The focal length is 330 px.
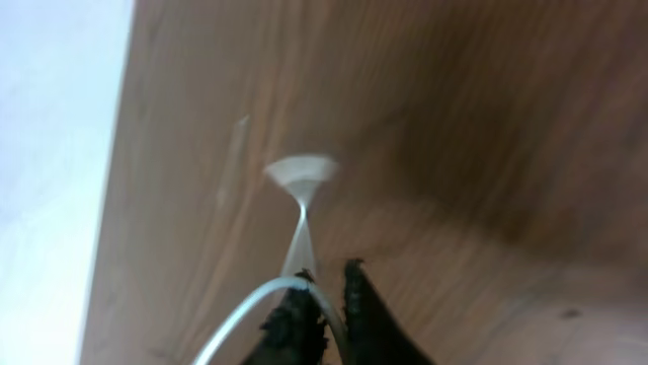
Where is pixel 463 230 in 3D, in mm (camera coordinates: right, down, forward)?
(61, 21, 140)

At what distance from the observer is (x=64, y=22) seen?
15.46 inches

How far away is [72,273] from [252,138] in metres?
0.56

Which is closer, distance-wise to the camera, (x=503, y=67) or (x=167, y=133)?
(x=503, y=67)

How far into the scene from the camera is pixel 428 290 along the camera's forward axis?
0.15 metres

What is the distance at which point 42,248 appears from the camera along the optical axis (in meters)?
0.53

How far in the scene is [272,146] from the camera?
0.23 meters

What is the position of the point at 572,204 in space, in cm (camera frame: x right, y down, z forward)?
(8.8, 0.8, 11.4)

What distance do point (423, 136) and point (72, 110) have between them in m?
0.49

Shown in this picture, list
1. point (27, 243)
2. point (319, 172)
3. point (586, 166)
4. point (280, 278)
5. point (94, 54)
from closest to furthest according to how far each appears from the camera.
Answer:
point (586, 166), point (319, 172), point (280, 278), point (94, 54), point (27, 243)

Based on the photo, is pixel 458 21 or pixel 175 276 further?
pixel 175 276

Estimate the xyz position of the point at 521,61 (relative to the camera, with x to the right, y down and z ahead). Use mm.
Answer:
(76, -45, 123)

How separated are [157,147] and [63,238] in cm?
32.2

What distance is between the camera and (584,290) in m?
0.11

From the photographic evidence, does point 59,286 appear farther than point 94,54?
Yes

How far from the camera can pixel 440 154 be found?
0.15 meters

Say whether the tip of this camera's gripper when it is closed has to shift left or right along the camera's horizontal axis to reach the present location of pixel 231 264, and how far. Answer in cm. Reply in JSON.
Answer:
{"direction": "left", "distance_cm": 7.3}

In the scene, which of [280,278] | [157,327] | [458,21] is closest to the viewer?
[458,21]

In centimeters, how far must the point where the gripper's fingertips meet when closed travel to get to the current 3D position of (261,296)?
16.1

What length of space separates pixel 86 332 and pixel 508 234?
2.563 feet

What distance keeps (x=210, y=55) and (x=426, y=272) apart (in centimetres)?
24.8

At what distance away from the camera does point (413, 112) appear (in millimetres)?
155

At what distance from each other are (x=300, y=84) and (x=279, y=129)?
33mm

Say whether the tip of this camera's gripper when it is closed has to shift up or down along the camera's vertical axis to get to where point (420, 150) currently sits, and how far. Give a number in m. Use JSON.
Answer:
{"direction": "up", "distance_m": 0.049}

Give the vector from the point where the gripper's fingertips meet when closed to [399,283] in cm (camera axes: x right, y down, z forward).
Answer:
(3.9, 1.6, 6.8)

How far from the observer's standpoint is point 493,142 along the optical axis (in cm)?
13.1

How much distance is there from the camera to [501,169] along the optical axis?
0.424 ft
